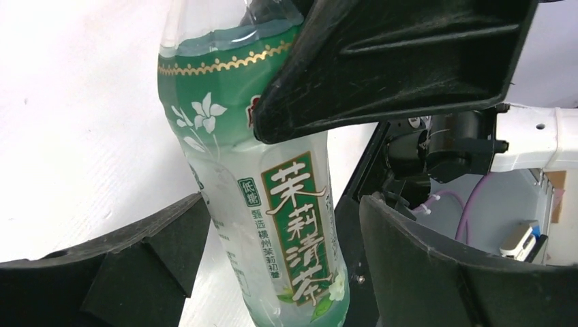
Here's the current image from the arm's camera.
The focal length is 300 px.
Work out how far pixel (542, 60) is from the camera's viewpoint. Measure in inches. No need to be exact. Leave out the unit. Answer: 21
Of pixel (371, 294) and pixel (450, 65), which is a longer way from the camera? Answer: pixel (371, 294)
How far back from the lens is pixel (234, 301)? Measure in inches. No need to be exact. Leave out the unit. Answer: 12
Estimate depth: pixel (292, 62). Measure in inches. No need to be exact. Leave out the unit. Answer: 3
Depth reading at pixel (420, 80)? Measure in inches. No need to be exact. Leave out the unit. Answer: 4
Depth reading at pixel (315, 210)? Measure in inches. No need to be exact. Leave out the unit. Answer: 5
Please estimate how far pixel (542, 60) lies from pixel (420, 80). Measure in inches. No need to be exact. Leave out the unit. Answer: 25
